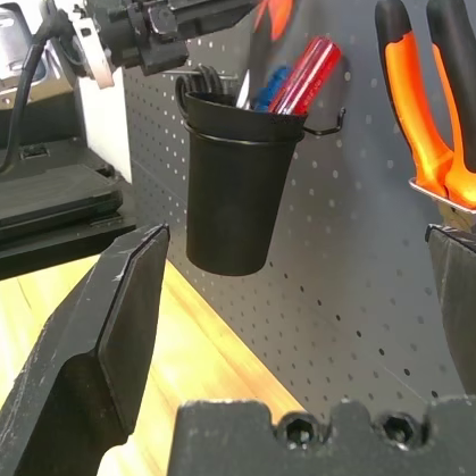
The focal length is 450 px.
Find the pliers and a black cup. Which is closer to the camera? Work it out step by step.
Pliers: at (458, 175), depth ≈ 22.0 cm
Black cup: at (241, 149), depth ≈ 28.1 cm
Compare the depths: 22.0 < 28.1
Answer: pliers
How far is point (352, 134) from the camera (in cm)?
32.5
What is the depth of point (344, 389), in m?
0.398
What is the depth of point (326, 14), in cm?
32.0
